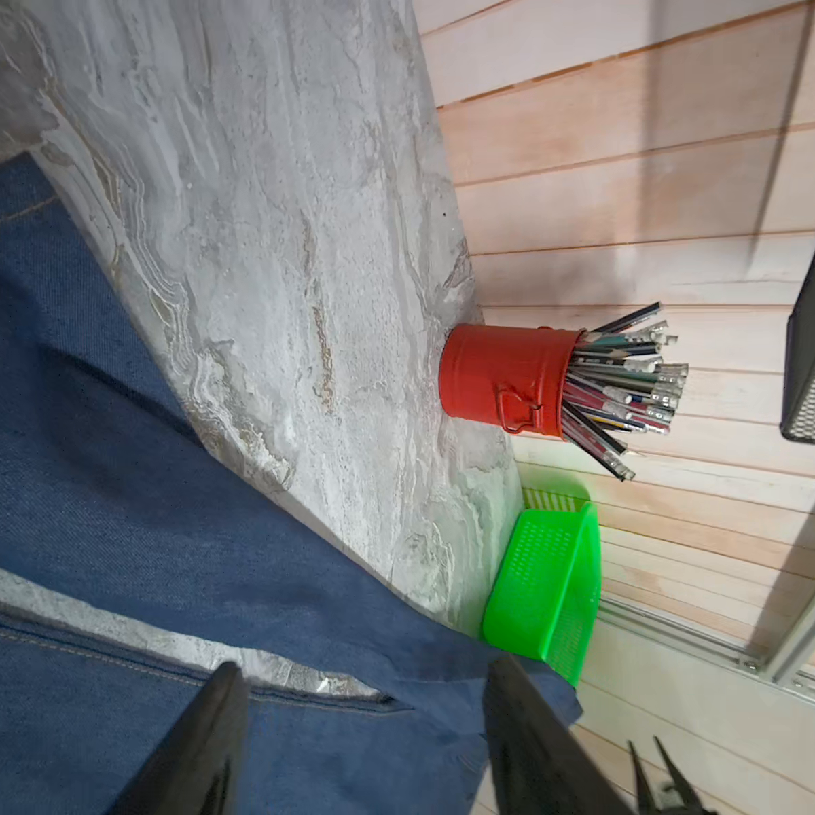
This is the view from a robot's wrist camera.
Q1. If you cut the picture in two and binned the half without the bright green basket at column 538, row 618, which half, right or left, did you bin?
A1. left

Q2. Where would you grab the bright green basket at column 538, row 618, its left or right side, to pull it in toward the middle of the image?
A2. left

